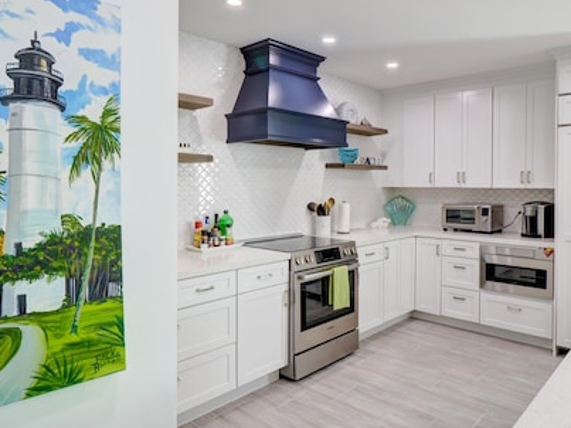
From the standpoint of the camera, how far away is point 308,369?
130 inches

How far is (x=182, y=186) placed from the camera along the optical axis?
327 centimetres

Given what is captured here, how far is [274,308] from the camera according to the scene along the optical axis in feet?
10.2

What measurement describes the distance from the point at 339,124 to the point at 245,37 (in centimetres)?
114

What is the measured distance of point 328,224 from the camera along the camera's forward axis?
419 centimetres

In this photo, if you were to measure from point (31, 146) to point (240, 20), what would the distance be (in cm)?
233

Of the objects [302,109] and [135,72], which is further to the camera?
[302,109]

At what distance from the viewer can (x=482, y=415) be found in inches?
107

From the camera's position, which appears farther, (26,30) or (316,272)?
(316,272)

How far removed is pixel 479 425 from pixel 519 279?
1.76 meters

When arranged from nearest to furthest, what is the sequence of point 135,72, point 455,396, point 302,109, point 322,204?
point 135,72
point 455,396
point 302,109
point 322,204

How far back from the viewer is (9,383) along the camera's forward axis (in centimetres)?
100

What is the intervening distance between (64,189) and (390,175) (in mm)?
4390

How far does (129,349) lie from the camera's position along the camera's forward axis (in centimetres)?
123

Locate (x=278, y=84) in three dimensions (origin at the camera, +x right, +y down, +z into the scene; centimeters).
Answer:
(-5, -106, 345)

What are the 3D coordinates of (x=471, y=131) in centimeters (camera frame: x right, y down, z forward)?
(196, -87, 434)

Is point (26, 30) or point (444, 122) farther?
point (444, 122)

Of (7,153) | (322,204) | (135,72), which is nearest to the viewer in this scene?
(7,153)

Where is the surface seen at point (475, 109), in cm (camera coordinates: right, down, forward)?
(199, -109, 430)

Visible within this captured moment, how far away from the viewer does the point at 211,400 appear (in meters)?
2.90

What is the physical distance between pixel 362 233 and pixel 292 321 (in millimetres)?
1560

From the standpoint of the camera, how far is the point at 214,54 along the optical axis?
3447 millimetres

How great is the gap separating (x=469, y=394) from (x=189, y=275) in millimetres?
2118
